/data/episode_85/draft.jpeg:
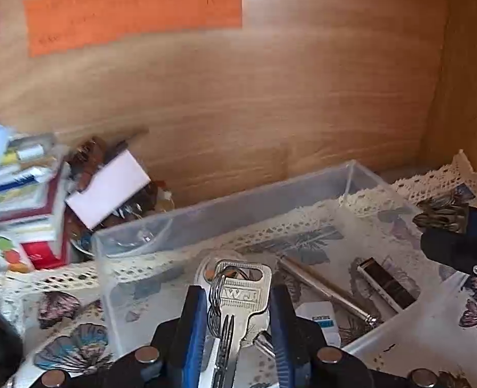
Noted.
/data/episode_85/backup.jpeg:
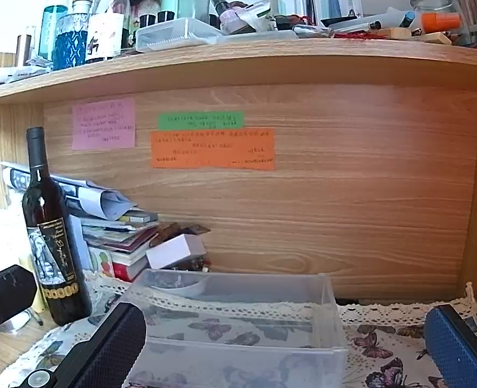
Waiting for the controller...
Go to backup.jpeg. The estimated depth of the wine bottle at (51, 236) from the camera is 0.409 m.
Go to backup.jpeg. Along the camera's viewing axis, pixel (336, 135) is 0.466 m out.
